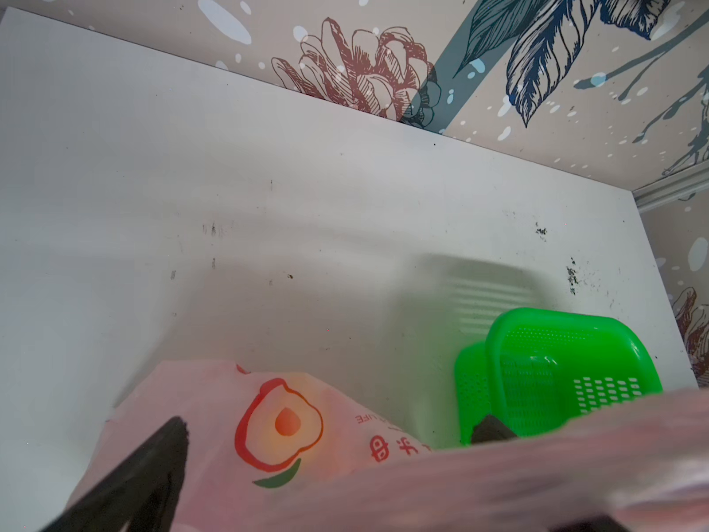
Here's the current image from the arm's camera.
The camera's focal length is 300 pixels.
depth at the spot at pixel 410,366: 37.6cm
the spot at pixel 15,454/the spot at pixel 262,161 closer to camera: The spot at pixel 15,454
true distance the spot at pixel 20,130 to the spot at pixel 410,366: 48.0cm
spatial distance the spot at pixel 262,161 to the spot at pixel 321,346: 22.6cm
